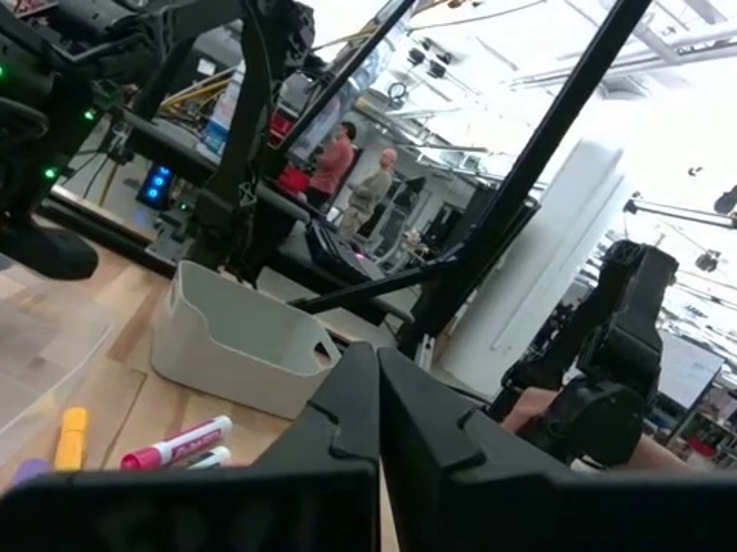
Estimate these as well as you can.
Depth check: is the spot at pixel (x=519, y=316) in front of the spot at pixel (x=436, y=48) from the camera's point of view?
Yep.
I need to know which of the spot at pixel (x=608, y=109) and the spot at pixel (x=91, y=465) is farther from the camera. Tell me briefly.
The spot at pixel (x=608, y=109) is further away.
Looking at this photo, what's the depth of the spot at pixel (x=711, y=71)? Round it. Tell me briefly.
Looks like 295 cm.
Camera-to-spot at pixel (x=427, y=499) range? Round it. Tell me briefly.
About 7 cm.
Camera distance of the spot at pixel (x=396, y=434)? Round it. Tell me briefly.
I'd say 8 cm.
Let me check the distance from the spot at pixel (x=427, y=499) to the spot at pixel (x=519, y=316). Round it. Tell me briefly.
Around 340 cm.
